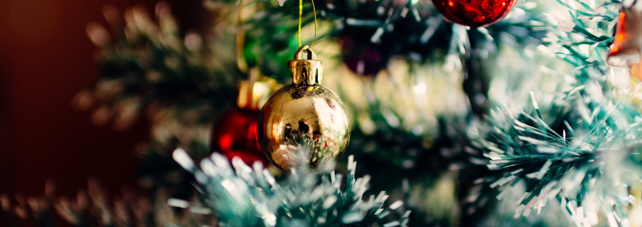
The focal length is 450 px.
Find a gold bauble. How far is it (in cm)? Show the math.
Pixel: (303, 119)
Opposite edges: (299, 166), (308, 47)
Span in the image = sqrt((308 - 299)^2 + (166 - 47)^2) = 119 px
Actual span ≈ 3.6 cm
Distance from the camera = focal length * actual span / span in the image = 450 * 3.6 / 119 = 13.6 cm
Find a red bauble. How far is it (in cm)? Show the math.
Pixel: (238, 136)
Opposite edges: (226, 113), (251, 163)
Span in the image = sqrt((251 - 226)^2 + (163 - 113)^2) = 56 px
Actual span ≈ 2.3 cm
Distance from the camera = focal length * actual span / span in the image = 450 * 2.3 / 56 = 18.5 cm
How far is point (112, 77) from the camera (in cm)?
24.0
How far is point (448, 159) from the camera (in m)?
0.192
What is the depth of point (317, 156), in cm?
13.6
